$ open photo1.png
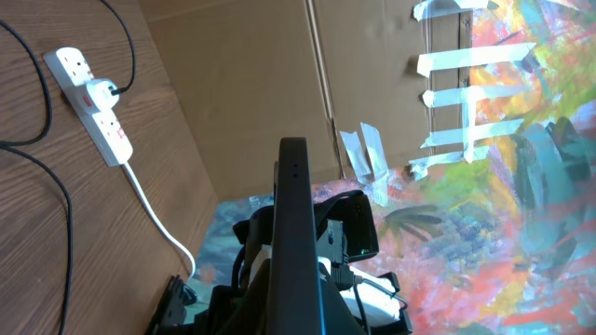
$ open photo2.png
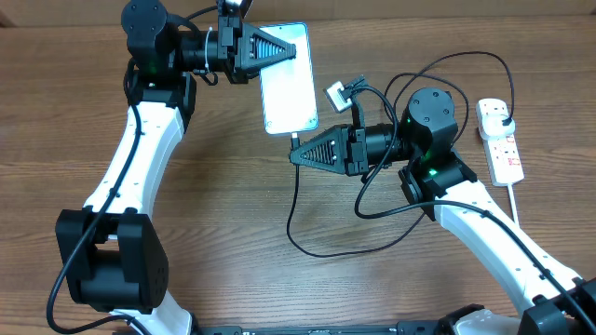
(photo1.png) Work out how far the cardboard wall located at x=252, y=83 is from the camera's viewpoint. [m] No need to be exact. Roughly 0.89 m.
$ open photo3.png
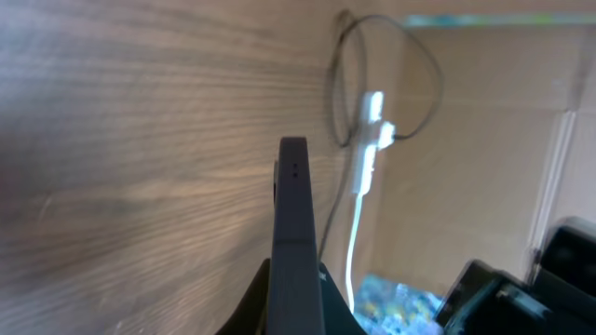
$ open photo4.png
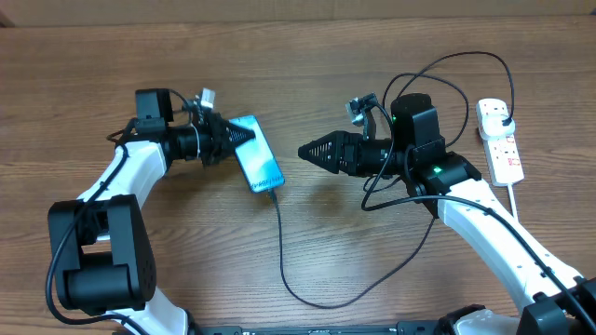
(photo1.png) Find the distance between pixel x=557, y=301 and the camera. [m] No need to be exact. About 1.33 m from the camera.
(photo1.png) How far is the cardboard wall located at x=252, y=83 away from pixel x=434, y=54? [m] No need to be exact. It's about 0.53 m.
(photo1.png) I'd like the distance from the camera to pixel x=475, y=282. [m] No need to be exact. Depth: 1.28 m.
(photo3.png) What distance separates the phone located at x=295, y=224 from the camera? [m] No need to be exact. Its depth is about 0.08 m.
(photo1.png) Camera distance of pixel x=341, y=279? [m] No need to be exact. I'd estimate 0.17 m.
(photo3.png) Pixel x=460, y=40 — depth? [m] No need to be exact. About 0.89 m.
